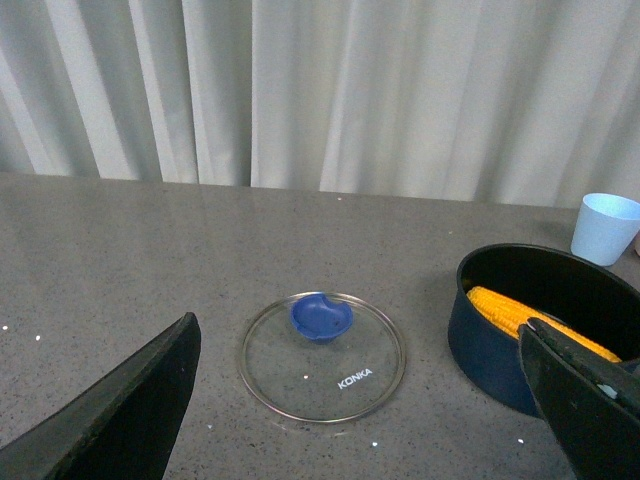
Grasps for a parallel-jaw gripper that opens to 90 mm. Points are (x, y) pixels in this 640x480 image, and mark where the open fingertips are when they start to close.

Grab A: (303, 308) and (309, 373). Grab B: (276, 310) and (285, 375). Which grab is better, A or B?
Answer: A

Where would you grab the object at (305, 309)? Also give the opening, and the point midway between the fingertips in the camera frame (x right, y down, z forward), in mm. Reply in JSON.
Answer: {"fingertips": [[280, 334], [362, 336]], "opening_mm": 82, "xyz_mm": [2, 89, 398]}

